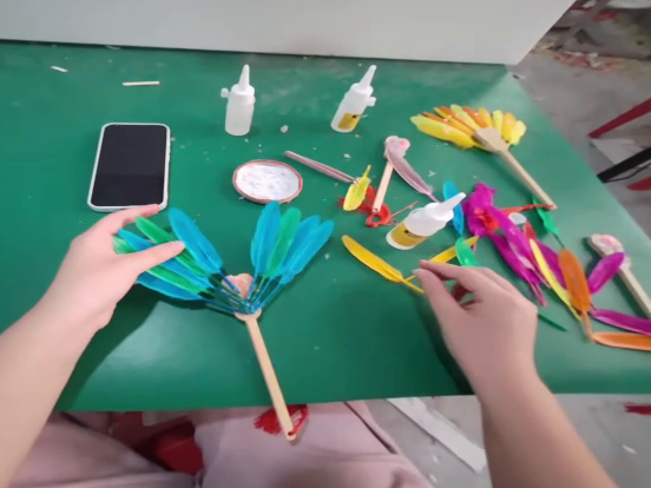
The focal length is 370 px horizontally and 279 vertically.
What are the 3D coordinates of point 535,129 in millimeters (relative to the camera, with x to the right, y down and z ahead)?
(270, -204, 565)

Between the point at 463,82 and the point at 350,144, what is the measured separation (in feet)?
0.87

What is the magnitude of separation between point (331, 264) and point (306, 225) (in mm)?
56

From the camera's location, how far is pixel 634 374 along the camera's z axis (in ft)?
1.31

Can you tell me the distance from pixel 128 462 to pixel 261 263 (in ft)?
0.97

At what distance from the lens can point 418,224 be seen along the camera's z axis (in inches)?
13.39

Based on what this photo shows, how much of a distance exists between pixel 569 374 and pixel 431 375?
135 millimetres

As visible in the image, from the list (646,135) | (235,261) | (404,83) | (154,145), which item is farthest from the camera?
(646,135)

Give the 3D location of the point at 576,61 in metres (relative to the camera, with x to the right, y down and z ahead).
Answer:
(1.264, -1.267, 2.237)

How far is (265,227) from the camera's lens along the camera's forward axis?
320 mm

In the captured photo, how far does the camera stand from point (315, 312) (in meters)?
0.33

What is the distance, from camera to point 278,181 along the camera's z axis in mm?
393

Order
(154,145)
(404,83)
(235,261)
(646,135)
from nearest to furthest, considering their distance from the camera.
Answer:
(235,261)
(154,145)
(404,83)
(646,135)

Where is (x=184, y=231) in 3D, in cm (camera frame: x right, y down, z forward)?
(-11.6, -1.4, 29.0)

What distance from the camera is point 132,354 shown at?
0.27 metres

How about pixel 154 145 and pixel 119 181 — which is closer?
pixel 119 181

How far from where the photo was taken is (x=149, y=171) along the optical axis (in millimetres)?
353

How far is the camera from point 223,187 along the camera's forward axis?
374 mm

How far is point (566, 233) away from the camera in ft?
1.52

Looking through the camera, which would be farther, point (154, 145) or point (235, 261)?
point (154, 145)

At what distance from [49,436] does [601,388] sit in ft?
1.60

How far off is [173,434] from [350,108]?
569 mm

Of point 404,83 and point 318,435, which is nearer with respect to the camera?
point 318,435
